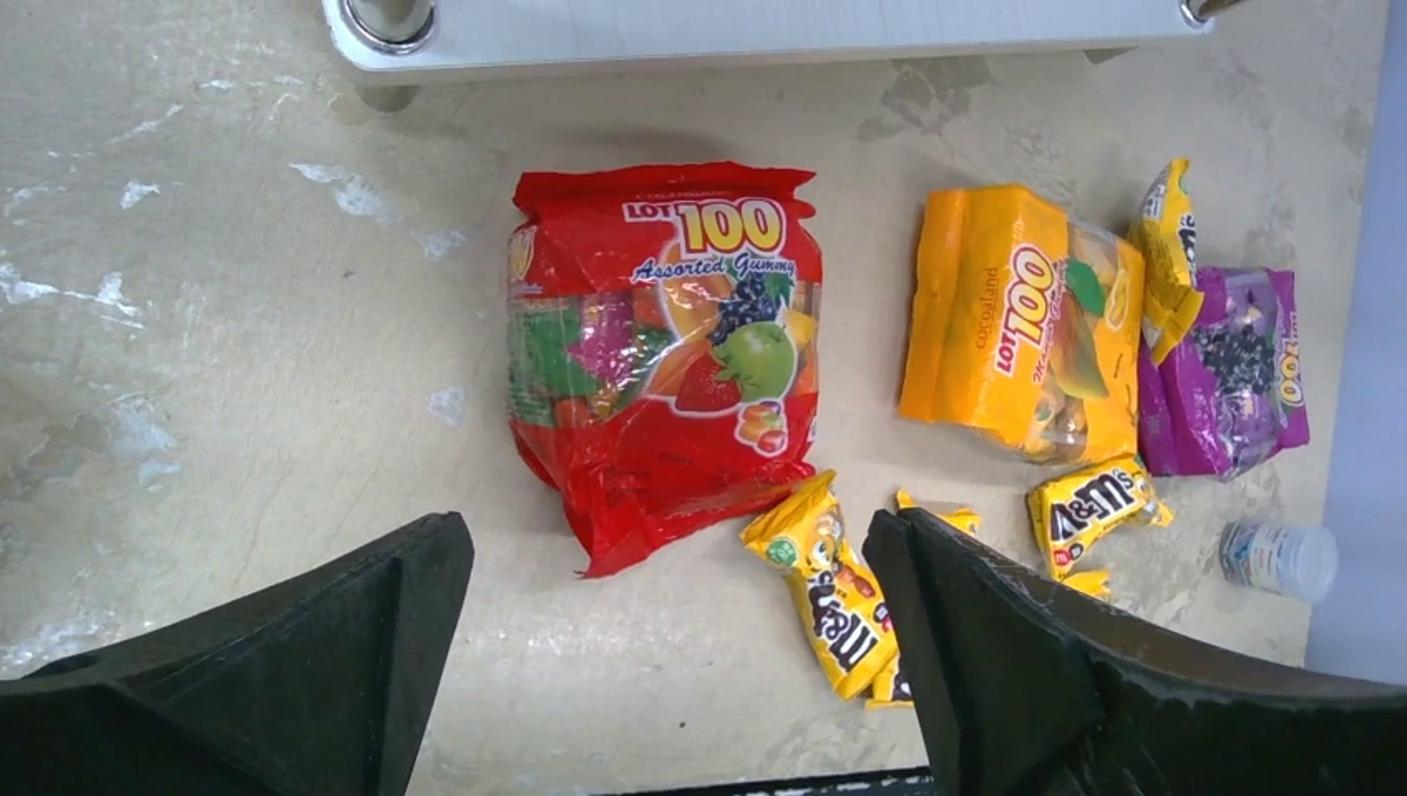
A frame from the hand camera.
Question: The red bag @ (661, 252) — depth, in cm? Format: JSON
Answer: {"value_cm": 26.8}

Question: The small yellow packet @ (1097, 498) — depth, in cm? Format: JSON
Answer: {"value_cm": 46.8}

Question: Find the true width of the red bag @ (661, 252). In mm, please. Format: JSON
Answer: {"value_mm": 128}

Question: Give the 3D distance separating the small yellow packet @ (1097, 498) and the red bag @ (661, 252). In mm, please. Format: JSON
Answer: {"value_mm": 359}

